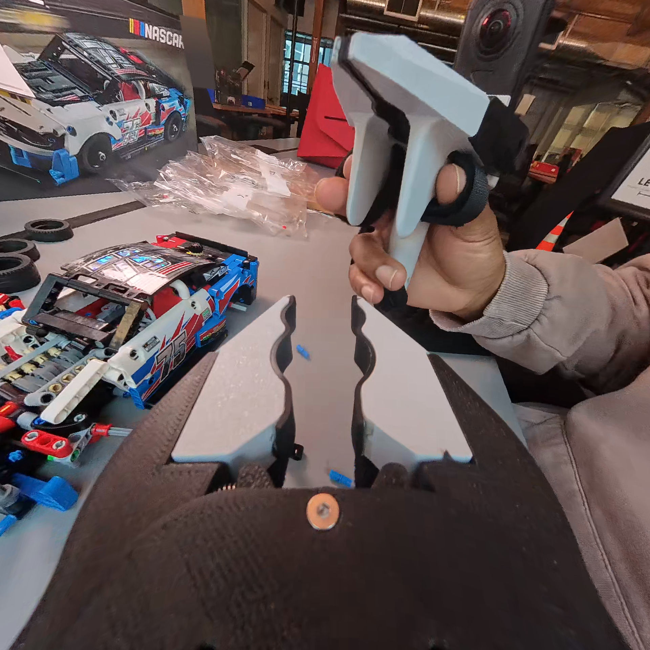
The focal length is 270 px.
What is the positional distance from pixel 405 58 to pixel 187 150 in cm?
64.8

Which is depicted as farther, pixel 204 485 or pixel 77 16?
pixel 77 16

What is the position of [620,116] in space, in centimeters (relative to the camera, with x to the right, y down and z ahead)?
(508.1, -359.4, 469.7)

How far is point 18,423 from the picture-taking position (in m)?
0.15

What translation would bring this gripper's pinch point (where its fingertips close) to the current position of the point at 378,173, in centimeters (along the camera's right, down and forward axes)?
(2.8, -6.5, -0.9)

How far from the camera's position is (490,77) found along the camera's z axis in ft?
0.56

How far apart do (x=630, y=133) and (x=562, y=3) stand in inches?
231.33

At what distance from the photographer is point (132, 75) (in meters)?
0.45

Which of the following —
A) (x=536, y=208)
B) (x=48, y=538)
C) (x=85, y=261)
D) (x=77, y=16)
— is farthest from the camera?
(x=536, y=208)

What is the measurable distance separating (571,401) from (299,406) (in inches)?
11.42

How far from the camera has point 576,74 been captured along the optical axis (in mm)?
4731

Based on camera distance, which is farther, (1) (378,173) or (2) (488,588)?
(1) (378,173)

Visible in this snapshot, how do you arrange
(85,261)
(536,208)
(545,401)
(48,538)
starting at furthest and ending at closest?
1. (536,208)
2. (545,401)
3. (85,261)
4. (48,538)

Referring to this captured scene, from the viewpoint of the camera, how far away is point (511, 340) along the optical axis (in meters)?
0.24

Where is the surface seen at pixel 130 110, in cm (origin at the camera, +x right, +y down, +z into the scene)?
(-33.3, -36.7, 46.7)

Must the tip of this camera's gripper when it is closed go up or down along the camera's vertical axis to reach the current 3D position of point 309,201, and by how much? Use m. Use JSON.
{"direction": "up", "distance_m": 0.230}

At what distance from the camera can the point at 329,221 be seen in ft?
1.98

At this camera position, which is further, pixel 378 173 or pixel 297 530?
pixel 378 173

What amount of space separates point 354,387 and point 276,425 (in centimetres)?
18.8

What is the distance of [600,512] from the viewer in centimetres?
17.1

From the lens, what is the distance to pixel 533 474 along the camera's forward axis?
0.06 meters

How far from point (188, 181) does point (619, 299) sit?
0.58m

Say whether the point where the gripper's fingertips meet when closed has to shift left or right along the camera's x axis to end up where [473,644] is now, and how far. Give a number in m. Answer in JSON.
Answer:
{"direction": "right", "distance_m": 0.020}

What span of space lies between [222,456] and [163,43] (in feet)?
2.27

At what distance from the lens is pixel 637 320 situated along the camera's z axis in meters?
0.24

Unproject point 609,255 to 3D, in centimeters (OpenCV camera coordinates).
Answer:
(215.7, -53.0, 206.7)

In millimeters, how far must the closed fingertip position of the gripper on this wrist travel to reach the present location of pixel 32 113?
545
